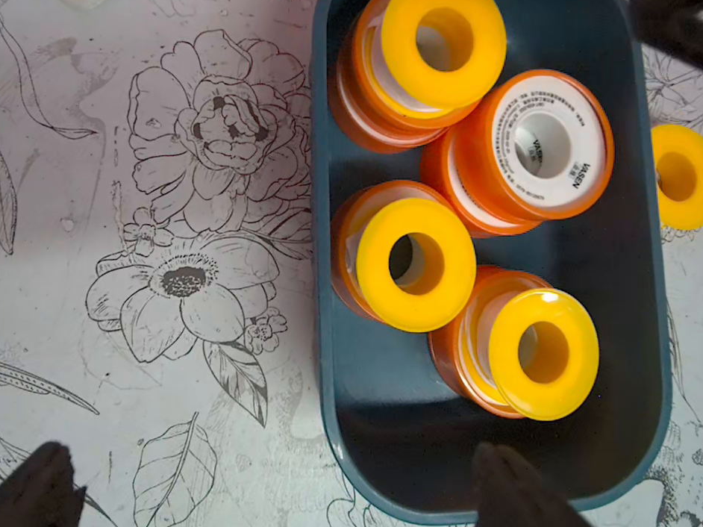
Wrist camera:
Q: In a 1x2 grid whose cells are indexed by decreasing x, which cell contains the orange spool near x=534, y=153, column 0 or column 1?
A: Column 0.
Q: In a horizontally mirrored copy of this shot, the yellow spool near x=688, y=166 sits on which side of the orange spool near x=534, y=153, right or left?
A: Left.
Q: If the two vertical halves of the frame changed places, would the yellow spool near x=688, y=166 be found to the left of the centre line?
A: Yes.
